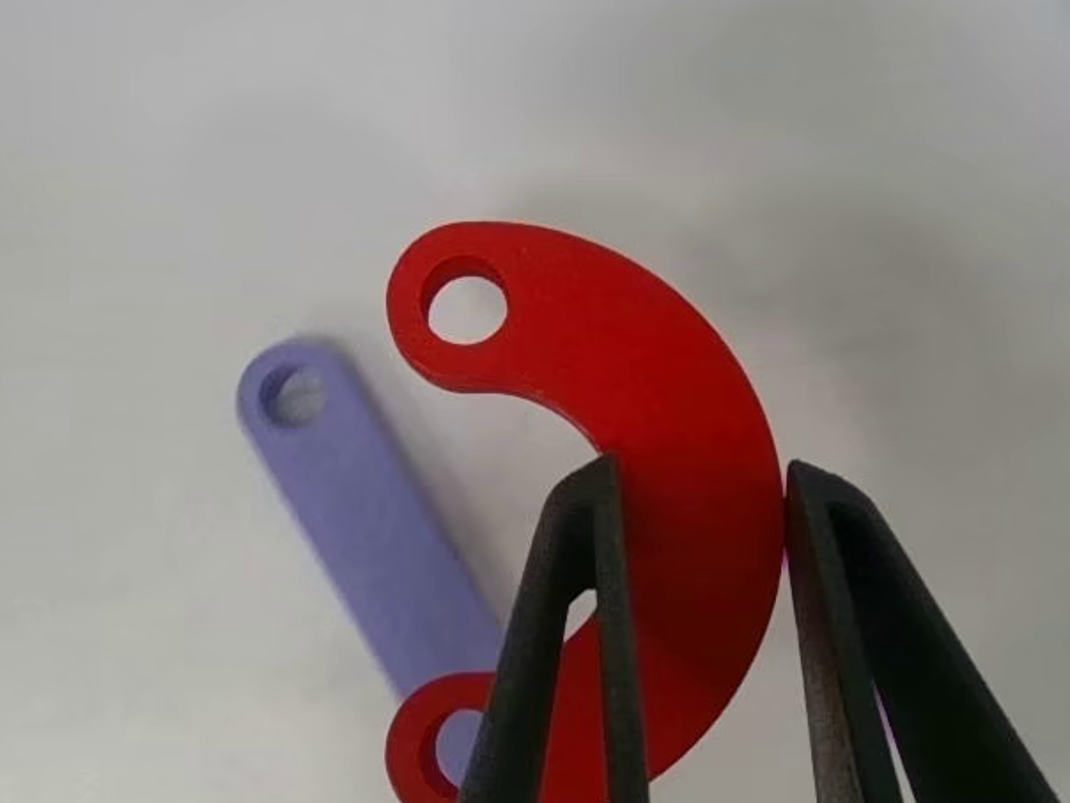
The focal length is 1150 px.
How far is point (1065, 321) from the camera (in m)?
0.176
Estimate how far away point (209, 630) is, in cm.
18.7
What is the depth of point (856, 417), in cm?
17.8
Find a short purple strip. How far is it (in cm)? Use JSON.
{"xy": [372, 522], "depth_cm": 17.7}
